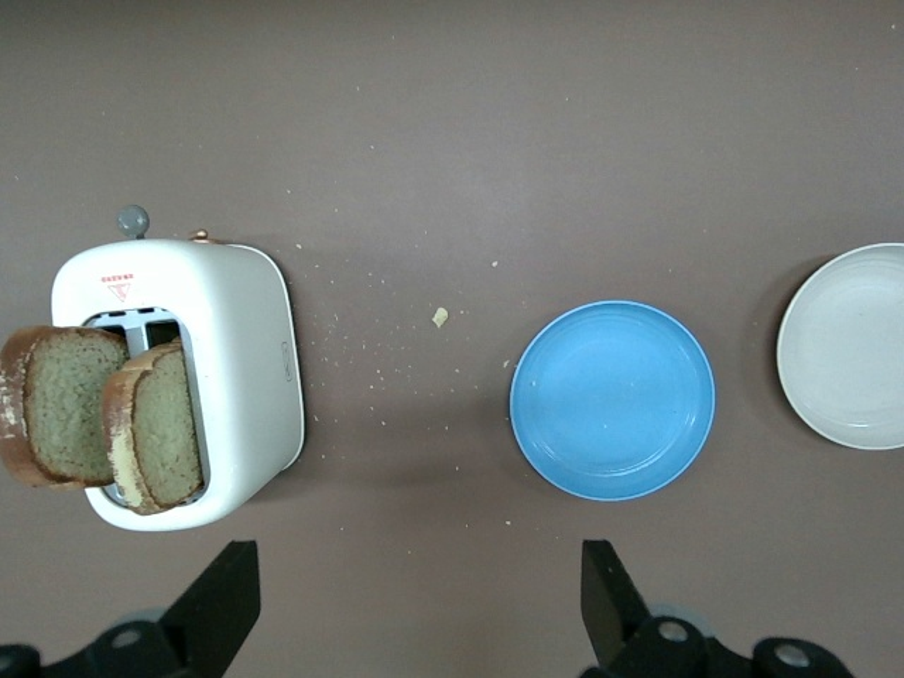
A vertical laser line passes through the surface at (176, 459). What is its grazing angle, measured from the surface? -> 1 deg.
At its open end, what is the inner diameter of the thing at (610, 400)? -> 19 centimeters.
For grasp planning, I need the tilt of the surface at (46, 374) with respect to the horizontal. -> 88 deg.
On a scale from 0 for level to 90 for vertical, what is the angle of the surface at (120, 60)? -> 0 deg.
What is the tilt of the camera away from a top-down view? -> 6 deg.
